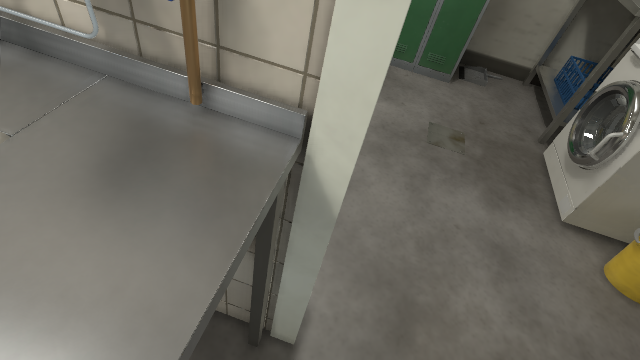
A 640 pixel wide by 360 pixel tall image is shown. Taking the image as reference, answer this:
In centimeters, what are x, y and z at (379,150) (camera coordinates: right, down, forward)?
(34.2, -17.0, 201.8)

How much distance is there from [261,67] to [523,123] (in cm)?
253.1

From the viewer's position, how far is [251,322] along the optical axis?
41.15 inches

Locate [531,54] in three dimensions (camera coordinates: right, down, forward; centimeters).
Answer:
(172.5, -102.4, 286.1)

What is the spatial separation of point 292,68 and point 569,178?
1.967 metres

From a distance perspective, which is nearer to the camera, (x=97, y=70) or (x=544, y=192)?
(x=97, y=70)

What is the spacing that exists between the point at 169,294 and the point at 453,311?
1.298 m

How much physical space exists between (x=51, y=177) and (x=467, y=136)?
2.263 meters

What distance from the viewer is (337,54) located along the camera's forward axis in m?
0.472

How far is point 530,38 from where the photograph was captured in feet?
9.146

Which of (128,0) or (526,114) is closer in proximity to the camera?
(128,0)

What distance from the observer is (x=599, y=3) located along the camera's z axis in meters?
2.520

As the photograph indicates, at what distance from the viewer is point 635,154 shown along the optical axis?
4.952 ft

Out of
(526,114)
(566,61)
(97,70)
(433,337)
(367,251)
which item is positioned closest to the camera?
(97,70)

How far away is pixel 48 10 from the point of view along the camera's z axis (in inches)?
22.82

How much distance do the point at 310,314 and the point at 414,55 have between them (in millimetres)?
2143

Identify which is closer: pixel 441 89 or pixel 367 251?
pixel 367 251

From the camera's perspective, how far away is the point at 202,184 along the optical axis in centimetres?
48.1

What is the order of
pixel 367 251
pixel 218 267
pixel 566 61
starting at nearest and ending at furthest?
pixel 218 267
pixel 367 251
pixel 566 61

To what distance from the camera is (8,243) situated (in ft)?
1.239

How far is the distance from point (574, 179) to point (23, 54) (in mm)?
2253

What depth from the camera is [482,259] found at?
160.0 cm

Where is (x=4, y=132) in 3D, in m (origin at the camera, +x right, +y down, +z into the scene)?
(-0.435, -0.065, 0.483)
